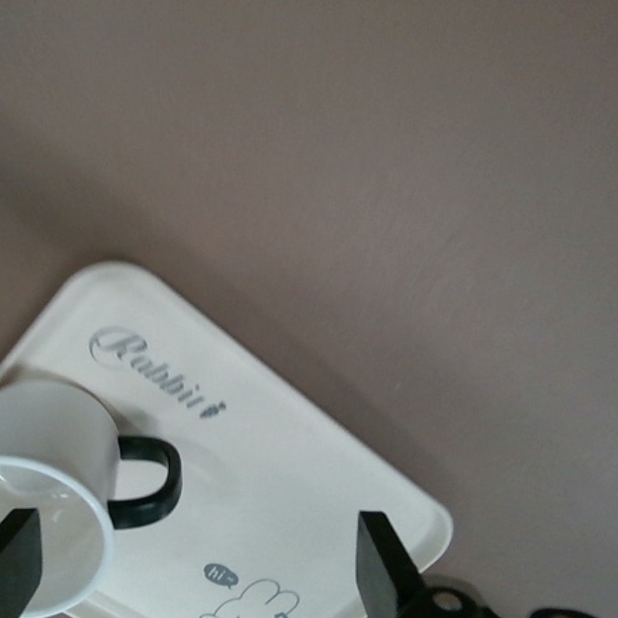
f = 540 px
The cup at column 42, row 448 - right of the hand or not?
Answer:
No.
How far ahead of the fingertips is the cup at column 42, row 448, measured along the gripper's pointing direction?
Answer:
Around 8.2 cm forward.
